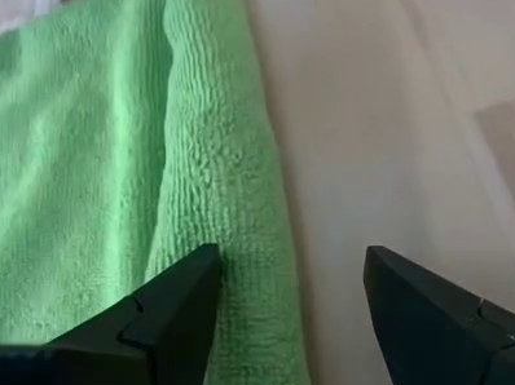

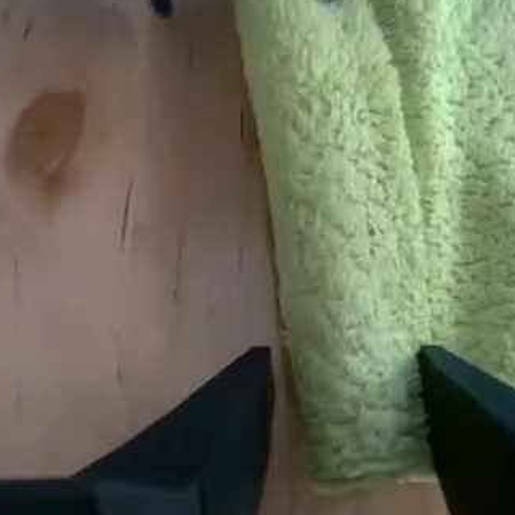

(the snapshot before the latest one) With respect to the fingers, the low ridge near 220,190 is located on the left.
